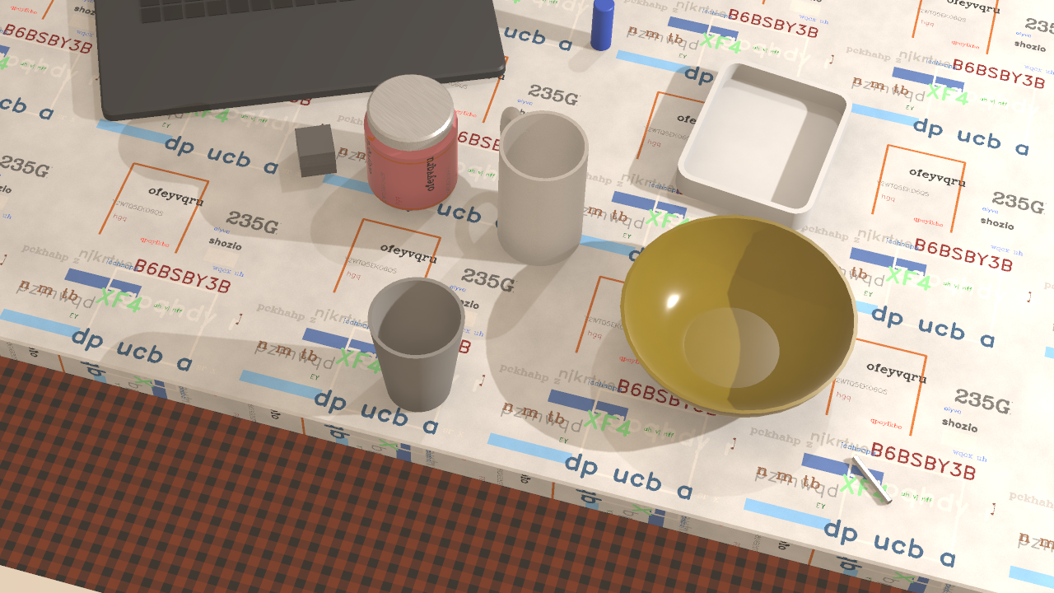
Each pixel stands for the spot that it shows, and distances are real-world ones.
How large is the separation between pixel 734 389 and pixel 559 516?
72.8cm

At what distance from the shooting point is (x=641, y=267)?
1593mm

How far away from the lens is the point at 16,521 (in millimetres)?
2259

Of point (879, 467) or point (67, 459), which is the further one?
point (67, 459)

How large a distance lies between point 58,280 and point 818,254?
0.602 metres

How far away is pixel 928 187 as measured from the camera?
1703 mm

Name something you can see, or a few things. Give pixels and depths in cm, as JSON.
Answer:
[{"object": "bowl", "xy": [739, 315], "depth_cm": 162.2}, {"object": "jar", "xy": [411, 142], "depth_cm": 160.0}]

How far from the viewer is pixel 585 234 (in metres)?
1.668

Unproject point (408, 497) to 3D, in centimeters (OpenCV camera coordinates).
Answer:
(-13.2, 22.4, 228.8)

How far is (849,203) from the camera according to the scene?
1.692 m

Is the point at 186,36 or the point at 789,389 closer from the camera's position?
the point at 789,389

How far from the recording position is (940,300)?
5.382ft

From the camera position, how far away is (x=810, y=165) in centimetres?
170.9

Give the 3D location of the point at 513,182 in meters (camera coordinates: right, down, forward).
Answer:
(-0.010, -0.087, 1.571)

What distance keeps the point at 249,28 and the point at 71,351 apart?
13.51 inches

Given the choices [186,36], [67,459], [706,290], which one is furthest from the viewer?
[67,459]

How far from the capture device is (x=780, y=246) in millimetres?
1617

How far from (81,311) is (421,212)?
0.930ft
